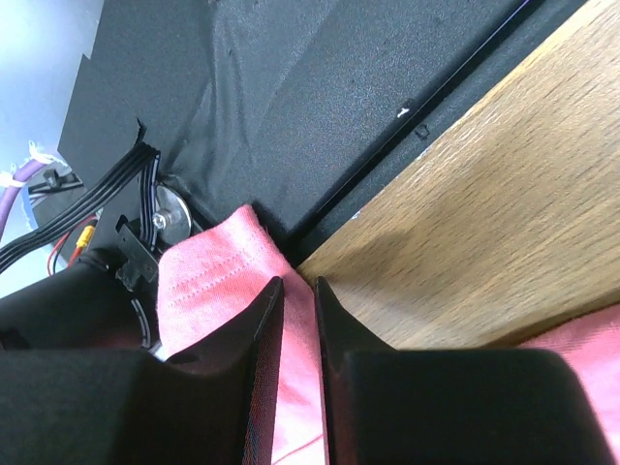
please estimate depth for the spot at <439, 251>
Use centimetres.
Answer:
12.6 centimetres
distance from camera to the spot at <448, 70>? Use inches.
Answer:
4.1 inches
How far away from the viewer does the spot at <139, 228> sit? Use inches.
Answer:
7.8 inches
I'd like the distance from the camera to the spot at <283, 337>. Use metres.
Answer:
0.154 metres
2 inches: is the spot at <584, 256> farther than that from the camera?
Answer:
yep
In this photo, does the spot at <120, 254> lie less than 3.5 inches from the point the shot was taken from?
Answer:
nope
